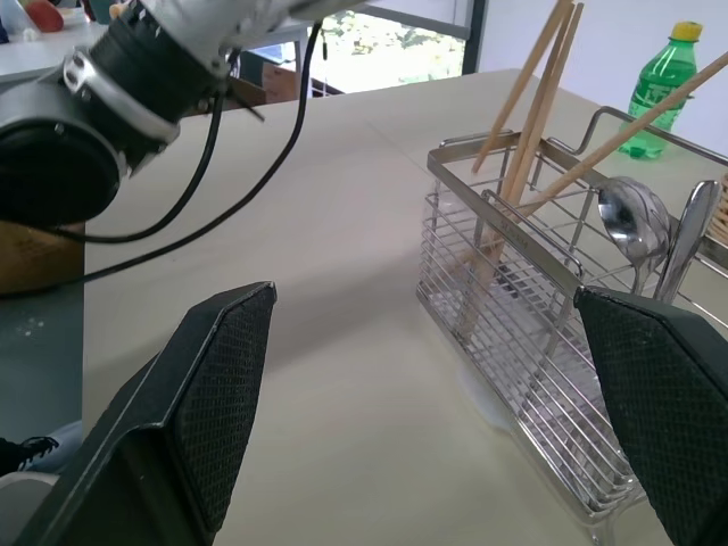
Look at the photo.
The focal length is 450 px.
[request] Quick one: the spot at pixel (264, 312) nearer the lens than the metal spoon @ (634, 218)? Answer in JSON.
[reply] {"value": true}
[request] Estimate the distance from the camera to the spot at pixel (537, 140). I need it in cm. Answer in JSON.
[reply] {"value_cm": 29.3}
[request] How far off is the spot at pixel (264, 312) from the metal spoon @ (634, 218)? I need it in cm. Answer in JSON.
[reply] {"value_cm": 19.0}
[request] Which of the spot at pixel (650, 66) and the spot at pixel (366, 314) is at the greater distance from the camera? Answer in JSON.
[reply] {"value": "spot at pixel (650, 66)"}
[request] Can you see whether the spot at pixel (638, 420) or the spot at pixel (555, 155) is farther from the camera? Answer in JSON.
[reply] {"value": "spot at pixel (555, 155)"}
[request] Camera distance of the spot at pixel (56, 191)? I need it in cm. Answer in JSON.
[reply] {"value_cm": 23.4}
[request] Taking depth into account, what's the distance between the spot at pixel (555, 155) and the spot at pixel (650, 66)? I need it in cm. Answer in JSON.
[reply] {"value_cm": 41.3}
